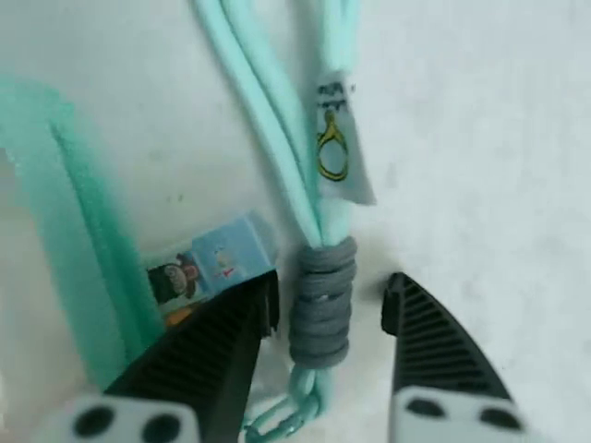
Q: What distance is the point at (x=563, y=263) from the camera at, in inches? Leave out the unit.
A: 5.0
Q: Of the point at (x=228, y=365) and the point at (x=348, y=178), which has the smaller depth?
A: point at (x=228, y=365)
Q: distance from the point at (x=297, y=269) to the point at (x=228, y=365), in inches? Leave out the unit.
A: 1.8
